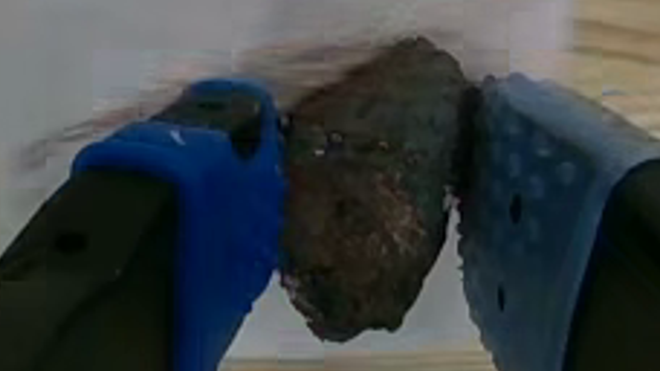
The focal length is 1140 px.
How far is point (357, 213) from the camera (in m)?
0.136
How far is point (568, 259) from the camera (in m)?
0.121
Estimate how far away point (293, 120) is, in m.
0.134
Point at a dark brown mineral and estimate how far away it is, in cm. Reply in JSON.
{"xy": [377, 140], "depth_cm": 13.5}
